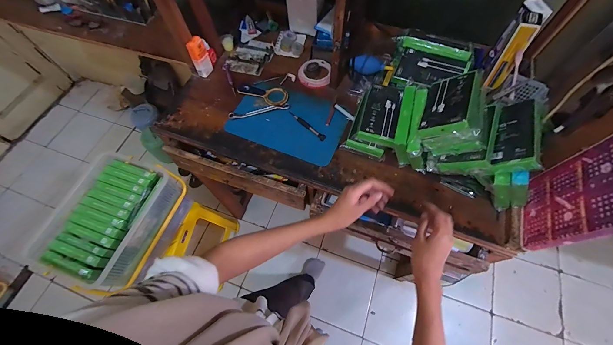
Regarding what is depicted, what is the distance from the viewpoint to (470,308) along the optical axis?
1179 mm

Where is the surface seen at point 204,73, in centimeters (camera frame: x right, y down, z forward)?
(-29.1, -28.1, 73.4)

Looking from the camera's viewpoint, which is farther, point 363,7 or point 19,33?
point 19,33

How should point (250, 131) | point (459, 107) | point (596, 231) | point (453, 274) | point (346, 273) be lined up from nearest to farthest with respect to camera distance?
point (596, 231), point (459, 107), point (250, 131), point (453, 274), point (346, 273)

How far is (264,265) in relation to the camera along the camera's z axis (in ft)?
3.913

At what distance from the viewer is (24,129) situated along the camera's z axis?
130.7 cm

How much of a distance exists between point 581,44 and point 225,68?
2.898 ft

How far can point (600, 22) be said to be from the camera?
1.856 feet

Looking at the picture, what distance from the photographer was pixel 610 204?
14.28 inches

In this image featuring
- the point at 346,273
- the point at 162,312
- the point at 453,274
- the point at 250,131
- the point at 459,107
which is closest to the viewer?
the point at 162,312

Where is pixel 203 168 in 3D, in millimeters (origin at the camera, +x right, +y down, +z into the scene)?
(-274, -10, 689)

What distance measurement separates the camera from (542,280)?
119.9 centimetres

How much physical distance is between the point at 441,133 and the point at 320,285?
2.983 ft

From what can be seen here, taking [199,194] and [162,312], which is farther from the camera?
[199,194]

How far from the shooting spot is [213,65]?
754 millimetres

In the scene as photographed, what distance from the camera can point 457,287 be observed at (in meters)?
1.194

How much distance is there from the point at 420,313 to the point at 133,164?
0.809m

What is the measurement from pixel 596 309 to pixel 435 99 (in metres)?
1.385

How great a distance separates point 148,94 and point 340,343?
155.6 cm

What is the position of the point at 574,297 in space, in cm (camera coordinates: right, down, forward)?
(119.9, 56.2, 115.6)

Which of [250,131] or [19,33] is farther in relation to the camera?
[19,33]

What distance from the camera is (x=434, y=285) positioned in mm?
401

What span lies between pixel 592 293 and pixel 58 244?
202.0 cm
